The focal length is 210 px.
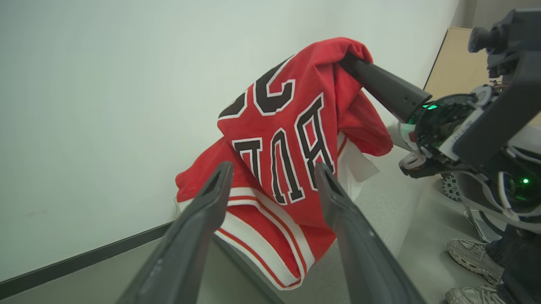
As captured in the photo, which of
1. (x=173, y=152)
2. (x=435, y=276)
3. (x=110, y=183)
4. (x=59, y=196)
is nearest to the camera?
(x=59, y=196)

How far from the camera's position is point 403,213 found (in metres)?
0.546

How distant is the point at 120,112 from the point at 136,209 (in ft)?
0.958

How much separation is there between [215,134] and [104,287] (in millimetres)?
506

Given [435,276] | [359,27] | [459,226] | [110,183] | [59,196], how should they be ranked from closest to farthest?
[59,196] < [110,183] < [435,276] < [359,27] < [459,226]

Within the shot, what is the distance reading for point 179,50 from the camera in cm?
48.2

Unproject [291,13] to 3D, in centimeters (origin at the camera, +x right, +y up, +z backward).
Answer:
(5.7, 47.5, -64.3)

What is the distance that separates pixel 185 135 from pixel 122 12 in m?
0.310

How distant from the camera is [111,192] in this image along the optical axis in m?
0.517

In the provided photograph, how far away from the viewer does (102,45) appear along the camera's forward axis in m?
0.378

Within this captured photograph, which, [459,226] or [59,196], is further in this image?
[459,226]

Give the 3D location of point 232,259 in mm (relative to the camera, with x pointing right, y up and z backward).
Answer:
(-133, -318, -659)

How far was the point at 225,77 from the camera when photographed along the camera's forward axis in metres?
0.603

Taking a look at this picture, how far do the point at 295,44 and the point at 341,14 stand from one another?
0.285m

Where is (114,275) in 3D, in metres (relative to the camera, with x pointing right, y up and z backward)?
(-0.424, -0.302, -0.521)

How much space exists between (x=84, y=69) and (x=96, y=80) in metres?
0.025

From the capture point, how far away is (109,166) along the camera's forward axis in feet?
1.598

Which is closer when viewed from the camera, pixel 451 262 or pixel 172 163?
pixel 172 163

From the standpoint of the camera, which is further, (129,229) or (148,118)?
(129,229)

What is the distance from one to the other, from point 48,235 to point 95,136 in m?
0.268

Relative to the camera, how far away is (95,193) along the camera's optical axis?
19.28 inches

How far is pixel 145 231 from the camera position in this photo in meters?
0.644

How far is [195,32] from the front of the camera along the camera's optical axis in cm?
48.5
